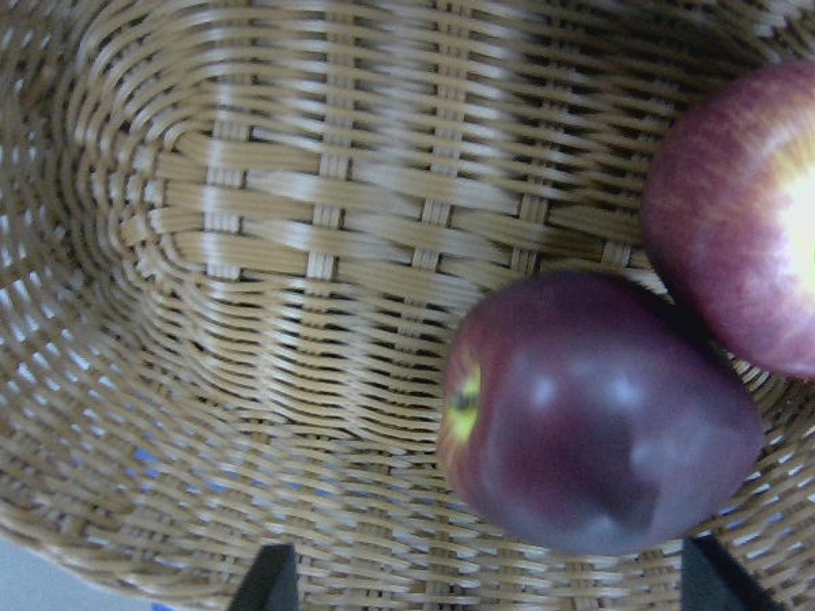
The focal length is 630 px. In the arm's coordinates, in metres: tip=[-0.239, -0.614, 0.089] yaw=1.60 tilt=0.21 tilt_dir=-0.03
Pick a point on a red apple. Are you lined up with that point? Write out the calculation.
Red apple: at (757, 196)
Spot straight below the gripper: (482, 521)
Gap right in the picture ~ 0.060 m
Gap up in the picture ~ 0.089 m
Picture right, in the arm's axes = (cos(yaw), sin(yaw)) = (cos(1.60), sin(1.60)) = (-0.029, 1.000)
Picture up, in the arm's axes = (-sin(yaw), cos(yaw)) = (-1.000, -0.029)
Move = gap right * picture right + gap up * picture up = 0.060 * (-0.029, 1.000) + 0.089 * (-1.000, -0.029) = (-0.091, 0.057) m
Goal = tip + move = (-0.239, -0.614) + (-0.091, 0.057) = (-0.330, -0.557) m
Distance to move = sqrt((-0.091)**2 + 0.057**2) = 0.107 m
Lined up (within 0.02 m)? 0.107 >= 0.02, so no
